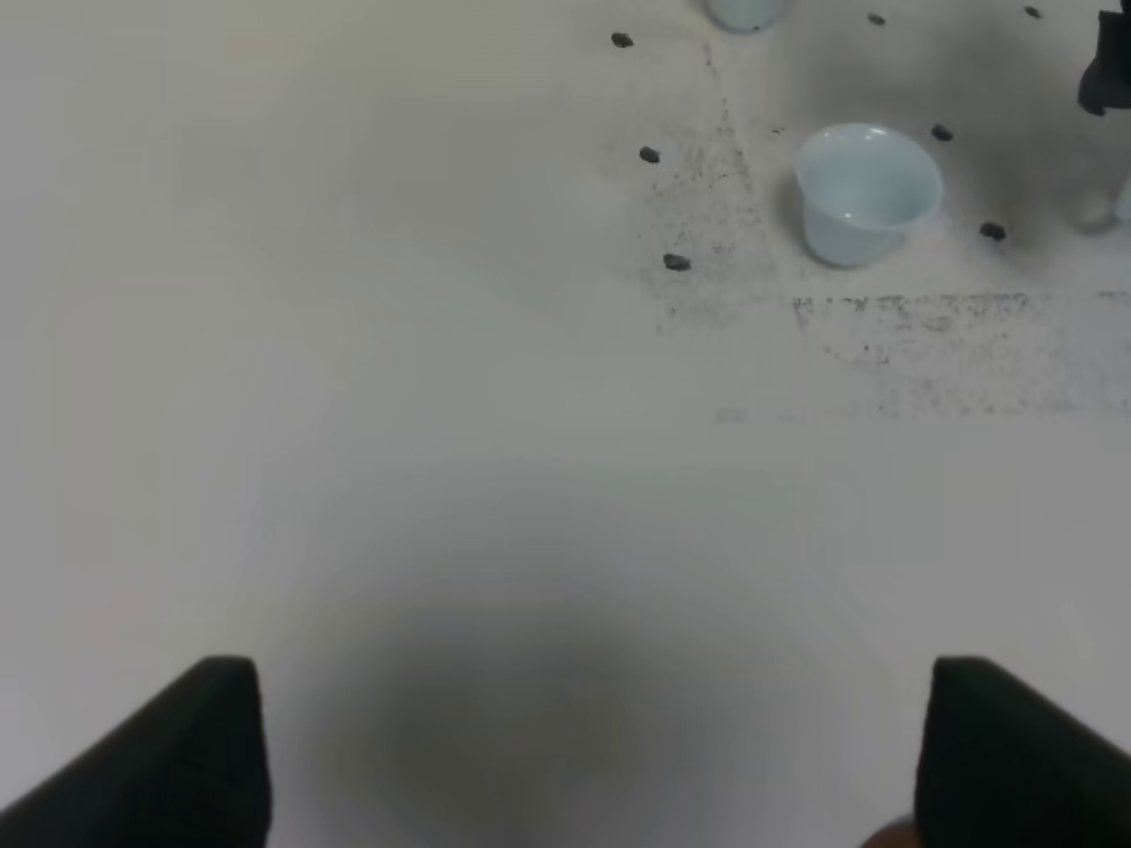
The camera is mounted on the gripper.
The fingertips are 208 millimetres off the table.
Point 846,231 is 28 millimetres above the table.
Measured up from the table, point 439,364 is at 0 millimetres.
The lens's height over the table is 328 millimetres.
